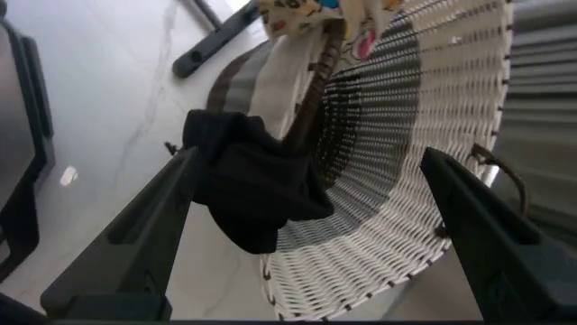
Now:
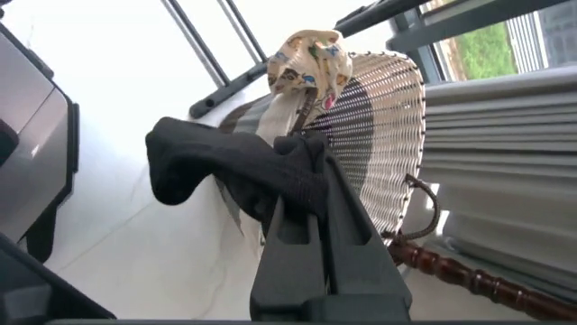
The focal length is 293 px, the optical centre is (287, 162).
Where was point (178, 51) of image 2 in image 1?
out of view
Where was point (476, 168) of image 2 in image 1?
[549, 117]
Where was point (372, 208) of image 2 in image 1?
[421, 191]
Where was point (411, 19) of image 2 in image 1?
out of view
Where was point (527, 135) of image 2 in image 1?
out of view
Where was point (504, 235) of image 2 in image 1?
[573, 195]
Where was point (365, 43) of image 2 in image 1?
out of view
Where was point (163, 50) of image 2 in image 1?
out of view
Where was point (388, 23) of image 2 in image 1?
out of view
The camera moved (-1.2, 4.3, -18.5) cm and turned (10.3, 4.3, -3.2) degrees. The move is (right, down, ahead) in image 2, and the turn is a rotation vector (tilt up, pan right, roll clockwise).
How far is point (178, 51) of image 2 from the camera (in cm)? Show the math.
Match in image 1: out of view, so can't triangulate
Estimated depth ≈ 80.1 cm
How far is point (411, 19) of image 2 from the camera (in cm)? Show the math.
Match in image 1: out of view, so can't triangulate
Estimated depth ≈ 114.4 cm
